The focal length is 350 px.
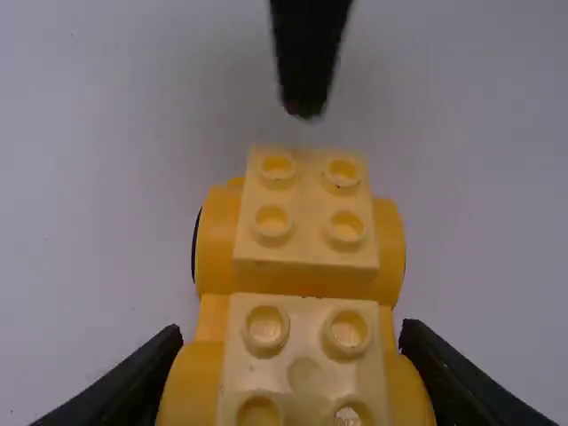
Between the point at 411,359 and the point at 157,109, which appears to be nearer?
the point at 411,359

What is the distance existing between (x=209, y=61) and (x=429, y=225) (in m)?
0.14

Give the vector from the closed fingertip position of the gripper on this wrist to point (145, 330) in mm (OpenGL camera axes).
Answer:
(-46, -1, -14)

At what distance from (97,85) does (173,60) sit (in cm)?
4.2

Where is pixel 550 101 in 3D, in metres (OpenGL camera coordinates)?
(0.139, 0.062, -0.185)

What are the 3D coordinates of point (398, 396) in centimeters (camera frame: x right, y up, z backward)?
(2.1, -3.6, -6.8)

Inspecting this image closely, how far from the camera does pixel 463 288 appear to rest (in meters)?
0.12

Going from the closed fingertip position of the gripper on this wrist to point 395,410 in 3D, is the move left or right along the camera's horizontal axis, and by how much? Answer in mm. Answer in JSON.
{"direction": "right", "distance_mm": 20}

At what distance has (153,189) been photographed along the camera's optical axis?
0.14 meters

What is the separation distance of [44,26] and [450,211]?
0.25 metres

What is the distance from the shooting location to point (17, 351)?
0.338 ft

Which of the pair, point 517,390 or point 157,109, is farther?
point 157,109

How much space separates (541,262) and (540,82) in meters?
0.12

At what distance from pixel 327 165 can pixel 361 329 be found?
0.04 m

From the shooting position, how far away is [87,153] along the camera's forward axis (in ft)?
0.49

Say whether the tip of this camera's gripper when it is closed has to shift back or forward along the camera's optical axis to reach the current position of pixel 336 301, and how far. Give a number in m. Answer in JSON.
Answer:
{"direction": "back", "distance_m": 0.018}

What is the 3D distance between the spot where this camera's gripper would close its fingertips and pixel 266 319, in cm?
2.5

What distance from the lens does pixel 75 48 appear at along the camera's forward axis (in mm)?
192

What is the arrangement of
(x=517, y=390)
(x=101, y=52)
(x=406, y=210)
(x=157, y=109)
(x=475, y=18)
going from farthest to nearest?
1. (x=475, y=18)
2. (x=101, y=52)
3. (x=157, y=109)
4. (x=406, y=210)
5. (x=517, y=390)

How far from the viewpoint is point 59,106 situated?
165 millimetres

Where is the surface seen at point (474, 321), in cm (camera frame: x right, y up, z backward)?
(6.1, -3.5, -11.4)

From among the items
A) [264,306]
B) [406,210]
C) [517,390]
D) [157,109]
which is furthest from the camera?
[157,109]

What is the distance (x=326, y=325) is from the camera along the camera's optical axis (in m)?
0.07

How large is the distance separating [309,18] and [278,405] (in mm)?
75

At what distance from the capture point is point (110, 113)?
16.4 centimetres

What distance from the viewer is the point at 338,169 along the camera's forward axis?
91 mm

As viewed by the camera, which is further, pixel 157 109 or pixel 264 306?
pixel 157 109
